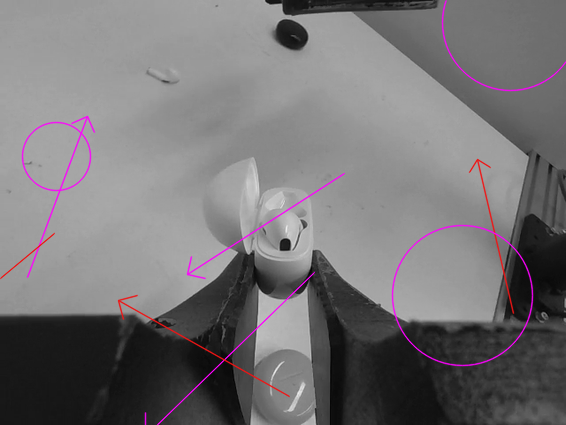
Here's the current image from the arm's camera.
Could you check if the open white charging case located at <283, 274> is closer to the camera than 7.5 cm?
No.

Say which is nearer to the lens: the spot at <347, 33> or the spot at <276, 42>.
spot at <276, 42>

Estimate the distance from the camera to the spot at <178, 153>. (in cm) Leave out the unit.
32.4

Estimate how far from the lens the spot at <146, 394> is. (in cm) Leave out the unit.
4.1

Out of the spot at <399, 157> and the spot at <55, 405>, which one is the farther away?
spot at <399, 157>

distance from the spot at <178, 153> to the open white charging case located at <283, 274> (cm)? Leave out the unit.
24.4

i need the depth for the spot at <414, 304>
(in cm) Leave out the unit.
34.1

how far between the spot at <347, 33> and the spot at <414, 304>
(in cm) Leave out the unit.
47.6

